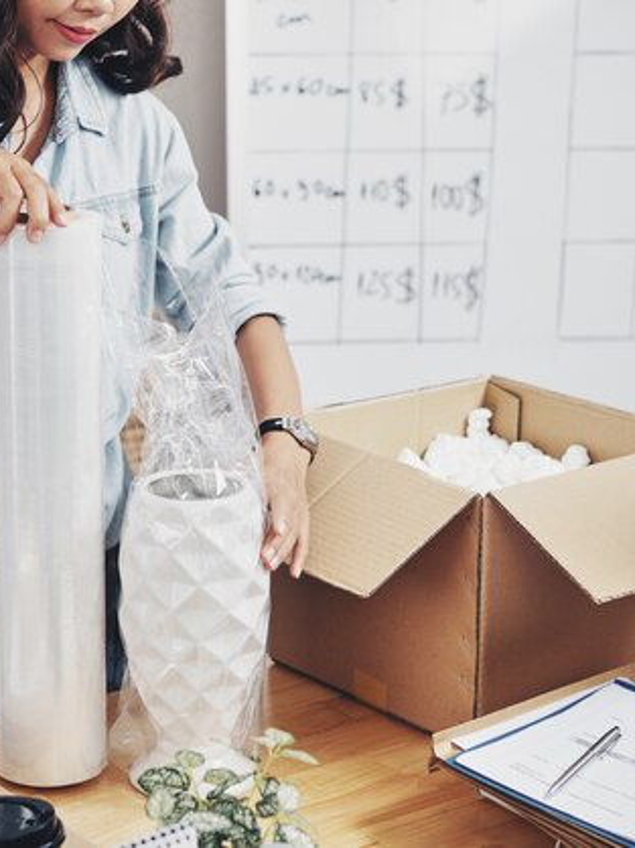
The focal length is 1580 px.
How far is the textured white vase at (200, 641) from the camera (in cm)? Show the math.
Edges: (177, 472), (164, 763)
True size parallel to the image plane ≈ 24.2 cm
Apparent size = √((177 - 164)² + (763 - 472)²) = 291 px
Depth = focal length × true size / apparent size = 1580 × 24.2 / 291 = 131.4 cm
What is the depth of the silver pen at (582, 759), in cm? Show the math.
Edges: (546, 795), (621, 728)
True size parallel to the image plane ≈ 8.6 cm
Apparent size = √((621 - 546)² + (795 - 728)²) = 101 px
Depth = focal length × true size / apparent size = 1580 × 8.6 / 101 = 134.5 cm
